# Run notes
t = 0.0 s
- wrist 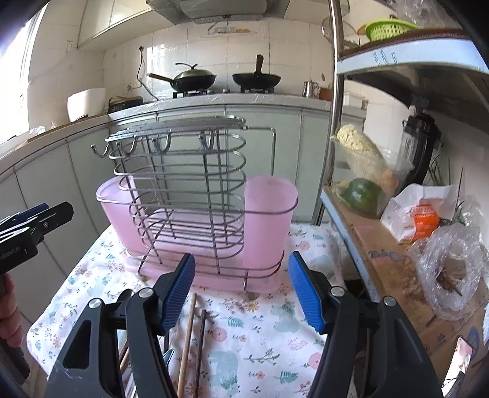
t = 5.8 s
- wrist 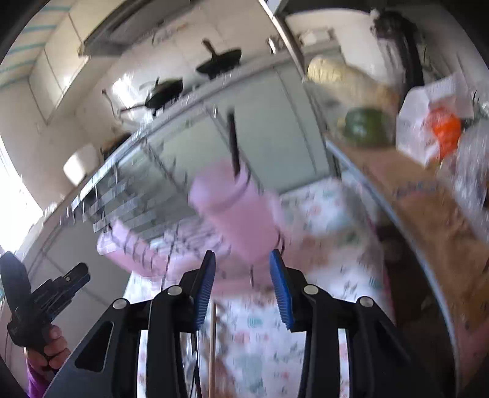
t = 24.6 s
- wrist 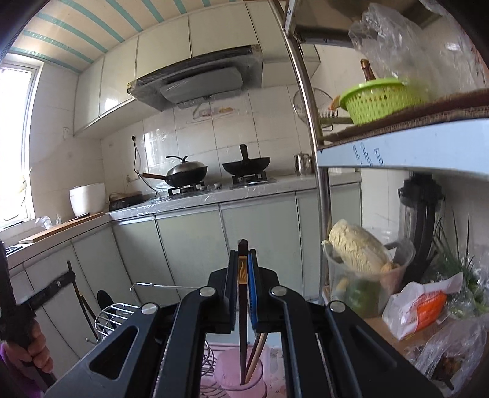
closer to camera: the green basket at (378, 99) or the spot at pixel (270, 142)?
green basket at (378, 99)
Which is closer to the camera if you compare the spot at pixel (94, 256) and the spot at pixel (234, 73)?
spot at pixel (94, 256)
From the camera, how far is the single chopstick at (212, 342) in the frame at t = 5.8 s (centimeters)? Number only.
21.2
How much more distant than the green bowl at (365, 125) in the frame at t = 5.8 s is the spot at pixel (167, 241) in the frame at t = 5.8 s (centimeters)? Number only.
8.4
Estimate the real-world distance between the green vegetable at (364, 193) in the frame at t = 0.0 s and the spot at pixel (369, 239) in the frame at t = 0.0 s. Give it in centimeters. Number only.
11.8
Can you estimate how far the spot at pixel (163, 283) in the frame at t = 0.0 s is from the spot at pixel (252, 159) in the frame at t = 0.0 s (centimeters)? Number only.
96.9
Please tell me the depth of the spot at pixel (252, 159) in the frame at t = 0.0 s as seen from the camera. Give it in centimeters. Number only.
99.8
